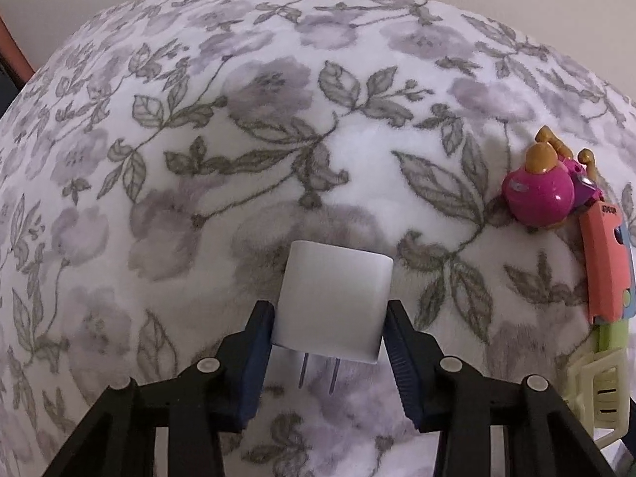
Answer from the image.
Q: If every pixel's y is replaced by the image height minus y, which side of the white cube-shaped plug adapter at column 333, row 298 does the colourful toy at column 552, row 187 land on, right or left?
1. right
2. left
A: 1.
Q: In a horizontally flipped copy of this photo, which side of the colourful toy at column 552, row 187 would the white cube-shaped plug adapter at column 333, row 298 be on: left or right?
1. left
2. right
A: 2.
